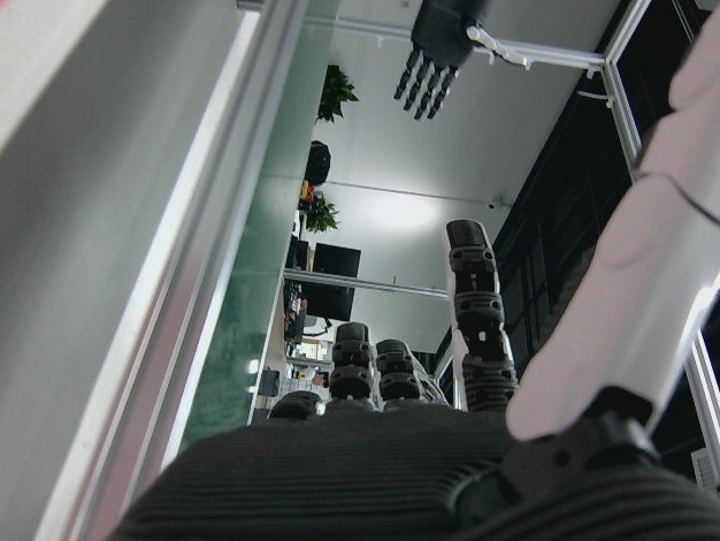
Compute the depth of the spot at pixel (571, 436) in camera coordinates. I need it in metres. 0.085
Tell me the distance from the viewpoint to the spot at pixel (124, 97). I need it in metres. 0.632
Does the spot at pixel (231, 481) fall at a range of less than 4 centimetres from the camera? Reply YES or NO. NO
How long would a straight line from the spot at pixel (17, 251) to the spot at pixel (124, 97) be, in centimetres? 24.8
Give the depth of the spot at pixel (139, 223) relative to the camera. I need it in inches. 28.5
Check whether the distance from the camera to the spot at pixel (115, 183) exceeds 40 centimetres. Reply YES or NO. YES
